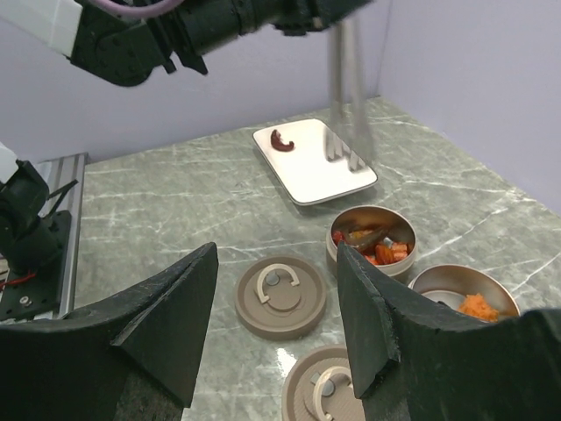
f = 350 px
If the lid located at (281, 293) and the food located at (476, 307) traded places in a tray, with the food located at (476, 307) moving to where the lid located at (281, 293) is, which way in the image would the food located at (476, 307) move, right or left?
left
If the food located at (476, 307) were nudged slightly to the right in the image, would the gap between it and the lid located at (281, 293) in the photo shrink?
no
